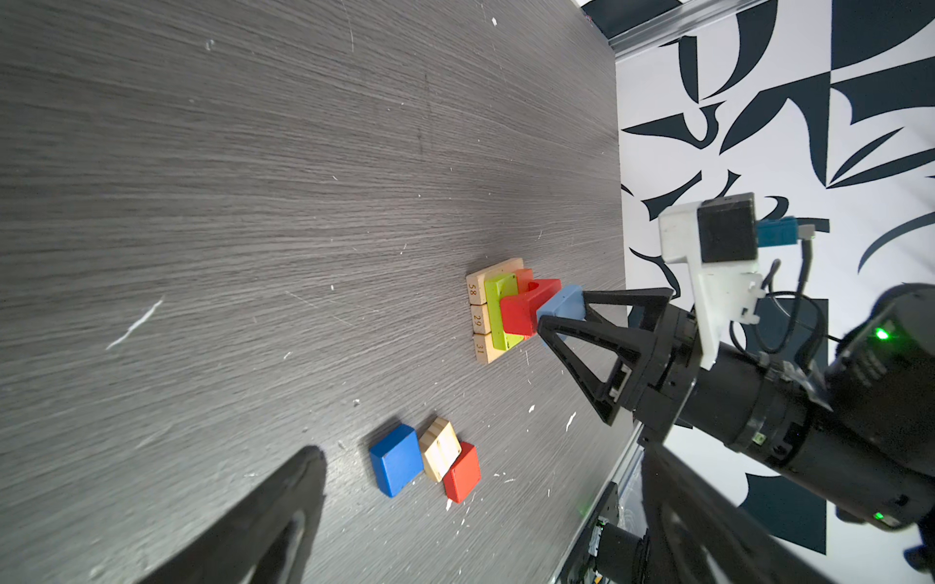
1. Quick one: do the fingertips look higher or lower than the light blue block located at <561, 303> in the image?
lower
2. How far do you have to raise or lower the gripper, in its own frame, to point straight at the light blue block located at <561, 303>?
down by 42 millimeters
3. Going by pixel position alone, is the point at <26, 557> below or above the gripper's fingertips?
below
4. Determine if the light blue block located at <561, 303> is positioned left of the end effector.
no
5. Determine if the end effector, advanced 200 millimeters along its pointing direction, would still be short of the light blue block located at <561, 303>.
no
